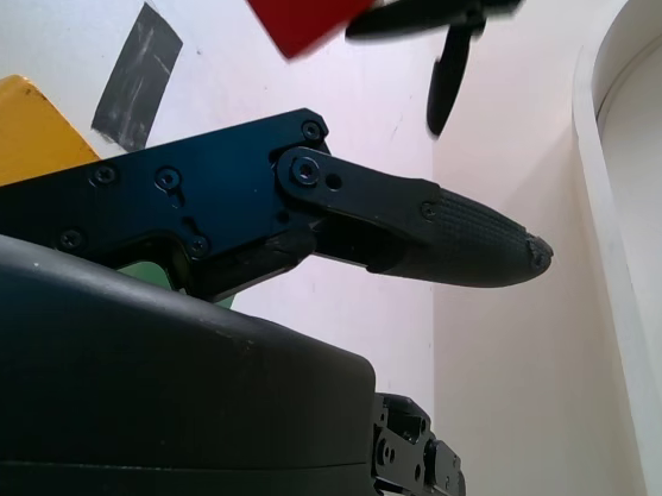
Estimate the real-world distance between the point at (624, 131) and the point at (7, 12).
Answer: 1044 mm
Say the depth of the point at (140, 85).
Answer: 233 mm
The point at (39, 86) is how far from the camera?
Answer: 185 mm
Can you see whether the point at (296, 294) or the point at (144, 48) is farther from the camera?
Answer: the point at (296, 294)
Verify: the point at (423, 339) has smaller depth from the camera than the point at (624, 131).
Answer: yes
